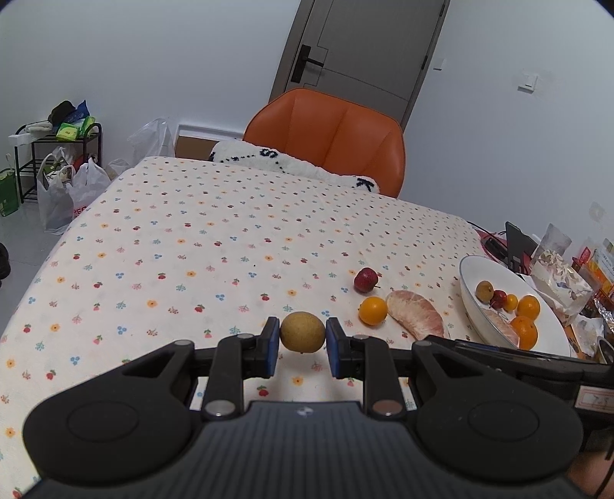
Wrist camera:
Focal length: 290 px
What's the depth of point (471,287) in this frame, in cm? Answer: 32.7 centimeters.
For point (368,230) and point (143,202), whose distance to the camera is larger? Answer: Point (368,230).
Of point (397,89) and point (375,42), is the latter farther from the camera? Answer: No.
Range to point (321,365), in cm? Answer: 19.5 centimeters.
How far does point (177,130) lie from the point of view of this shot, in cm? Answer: 142.0 centimeters.
